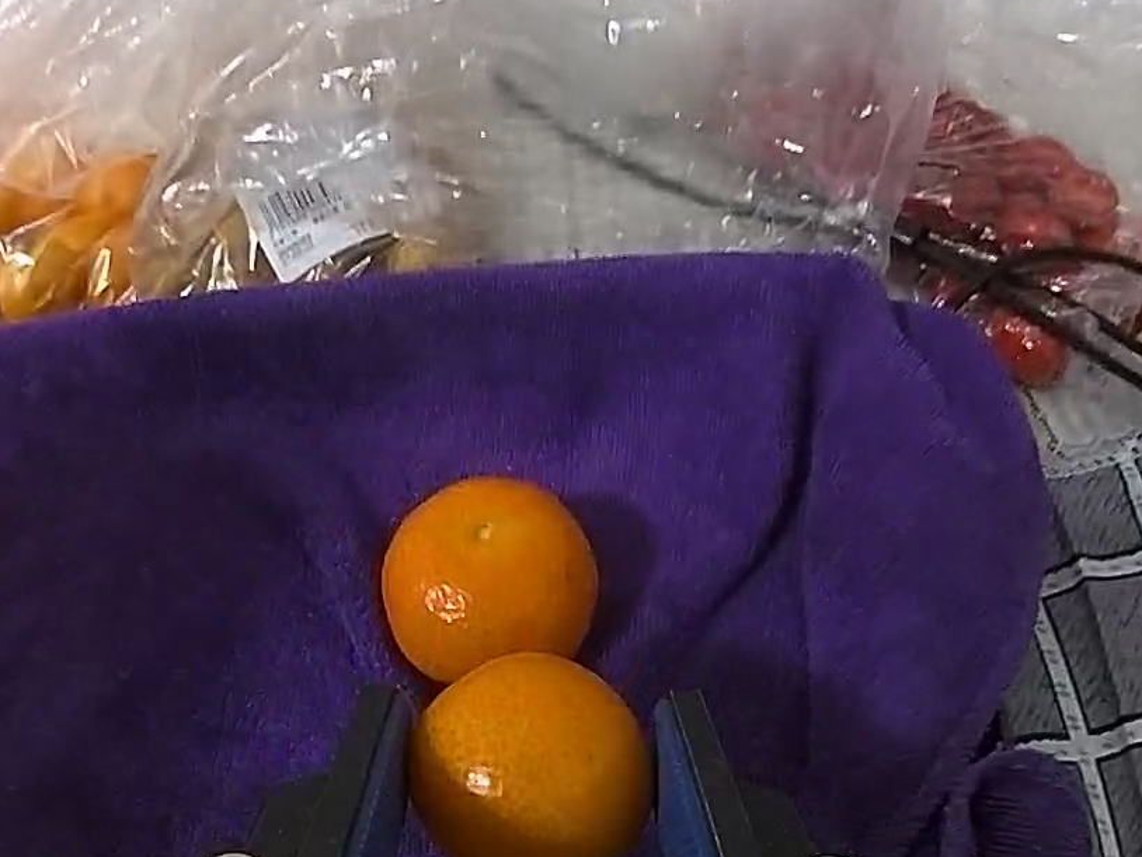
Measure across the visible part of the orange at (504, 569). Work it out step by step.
True span ≈ 3.9 cm
Edge pixels: (383, 596), (592, 551)
Span in pixels = √((592 - 383)² + (596 - 551)²) = 214 px
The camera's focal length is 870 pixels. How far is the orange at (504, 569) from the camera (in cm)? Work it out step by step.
Distance from the camera = focal length × true span / span in pixels = 870 × 3.9 / 214 = 15.9 cm
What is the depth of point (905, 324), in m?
0.174
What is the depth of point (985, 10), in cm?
23.0
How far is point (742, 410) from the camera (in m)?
0.184
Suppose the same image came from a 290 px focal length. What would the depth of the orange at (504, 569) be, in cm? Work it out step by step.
Distance from the camera = focal length × true span / span in pixels = 290 × 3.9 / 214 = 5.3 cm
